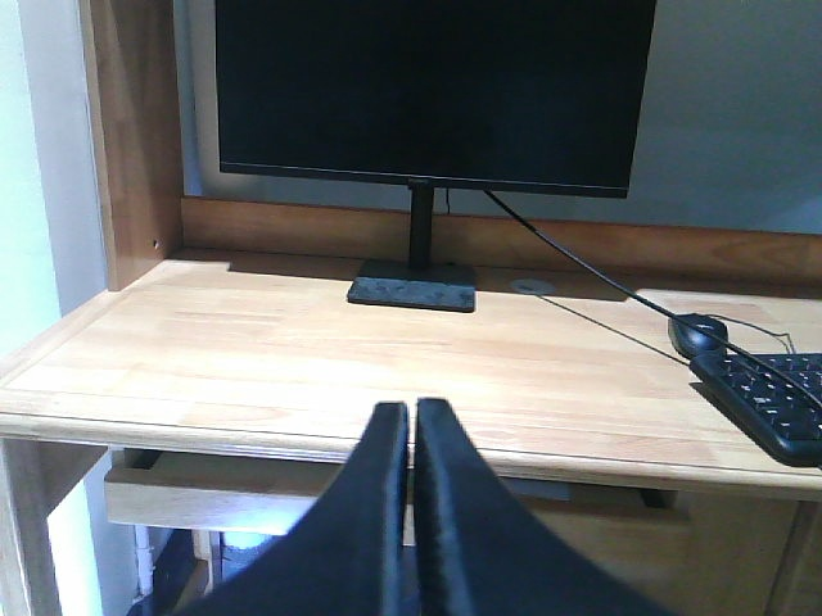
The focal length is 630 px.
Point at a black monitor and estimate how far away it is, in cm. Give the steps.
Pixel: (429, 90)
Edge pixels: (220, 155), (632, 155)
Size in the image = 632 − 220 = 412 px
Real size ≈ 55.7 cm
Distance from the camera = focal length × real size / size in the image = 630 × 55.7 / 412 = 85.2 cm
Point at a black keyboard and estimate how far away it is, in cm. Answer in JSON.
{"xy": [771, 401], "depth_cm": 61.4}
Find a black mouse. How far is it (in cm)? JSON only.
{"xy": [698, 334], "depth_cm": 76.0}
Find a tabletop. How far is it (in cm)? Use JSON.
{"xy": [257, 347], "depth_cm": 70.3}
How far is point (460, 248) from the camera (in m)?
1.02
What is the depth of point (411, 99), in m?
0.84
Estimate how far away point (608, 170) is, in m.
0.86
